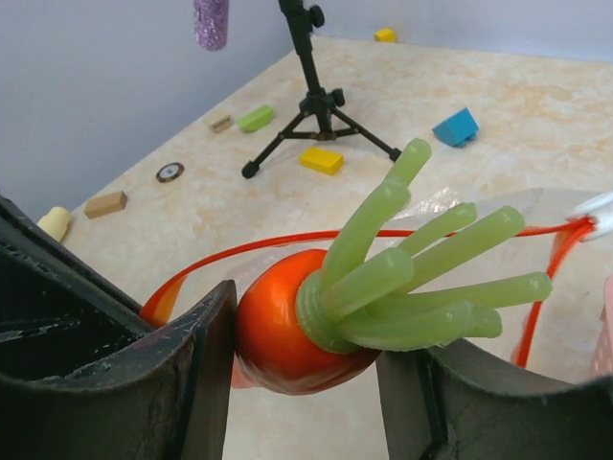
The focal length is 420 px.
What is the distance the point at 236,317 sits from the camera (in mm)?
129

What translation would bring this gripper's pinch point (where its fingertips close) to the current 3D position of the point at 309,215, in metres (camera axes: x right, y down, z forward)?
(0.003, -0.037, 0.293)

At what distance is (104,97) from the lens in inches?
23.99

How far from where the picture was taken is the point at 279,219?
448mm

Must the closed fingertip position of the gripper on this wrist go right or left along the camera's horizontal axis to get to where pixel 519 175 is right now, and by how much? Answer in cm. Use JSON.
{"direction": "right", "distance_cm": 21.0}

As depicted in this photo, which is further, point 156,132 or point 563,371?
point 156,132

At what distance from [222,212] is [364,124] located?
0.703 feet

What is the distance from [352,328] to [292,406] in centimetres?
23.8

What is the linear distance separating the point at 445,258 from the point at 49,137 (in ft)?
2.076

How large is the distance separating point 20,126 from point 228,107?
0.282m

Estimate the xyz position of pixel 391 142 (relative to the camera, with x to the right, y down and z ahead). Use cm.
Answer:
(10.1, -10.5, 49.2)

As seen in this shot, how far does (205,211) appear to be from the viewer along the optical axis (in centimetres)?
49.3

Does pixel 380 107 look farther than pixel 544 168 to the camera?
Yes

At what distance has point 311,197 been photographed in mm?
460

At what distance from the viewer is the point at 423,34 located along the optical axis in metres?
0.670

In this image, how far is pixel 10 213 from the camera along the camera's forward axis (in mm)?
129

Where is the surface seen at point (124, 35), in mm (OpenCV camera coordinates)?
(-262, -280, 602)

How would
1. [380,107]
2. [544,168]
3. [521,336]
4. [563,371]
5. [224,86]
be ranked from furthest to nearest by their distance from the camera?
1. [224,86]
2. [380,107]
3. [544,168]
4. [521,336]
5. [563,371]

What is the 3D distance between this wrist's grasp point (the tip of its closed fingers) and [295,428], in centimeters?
18.6

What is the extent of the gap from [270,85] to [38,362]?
2.032 feet

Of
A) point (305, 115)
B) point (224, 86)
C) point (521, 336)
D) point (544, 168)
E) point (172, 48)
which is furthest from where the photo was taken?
point (224, 86)

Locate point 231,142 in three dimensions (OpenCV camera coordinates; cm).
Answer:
(-10.5, -12.3, 58.6)

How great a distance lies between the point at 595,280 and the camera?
307mm

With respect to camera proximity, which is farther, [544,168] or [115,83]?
[115,83]

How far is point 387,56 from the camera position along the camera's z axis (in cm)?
65.0

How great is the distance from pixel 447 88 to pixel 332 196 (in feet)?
0.777

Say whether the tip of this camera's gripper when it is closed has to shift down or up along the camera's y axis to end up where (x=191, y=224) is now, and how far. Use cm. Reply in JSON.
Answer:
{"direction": "up", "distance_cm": 2.8}
